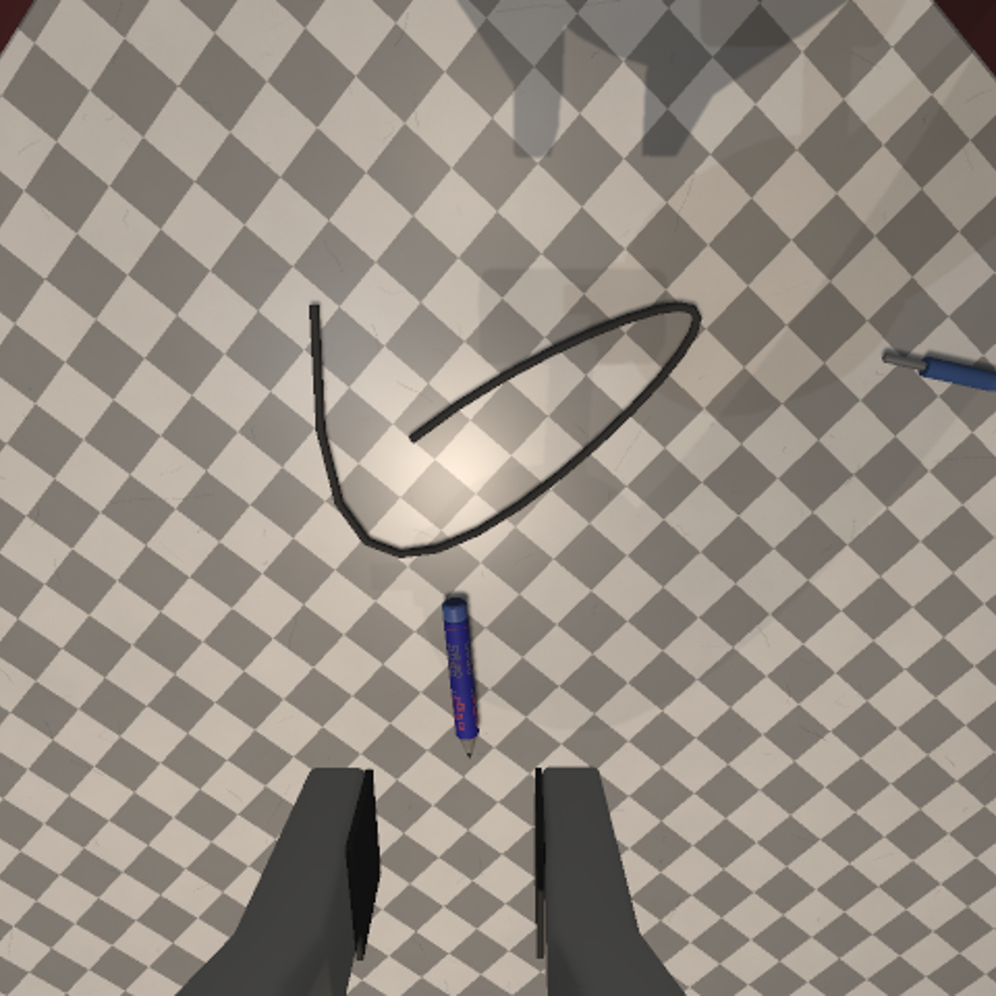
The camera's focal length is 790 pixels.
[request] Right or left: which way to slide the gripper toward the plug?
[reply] right
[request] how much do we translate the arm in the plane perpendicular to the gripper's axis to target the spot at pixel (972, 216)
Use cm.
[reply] right by 19 centimetres, up by 8 centimetres
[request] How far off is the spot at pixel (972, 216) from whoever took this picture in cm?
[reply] 32 centimetres
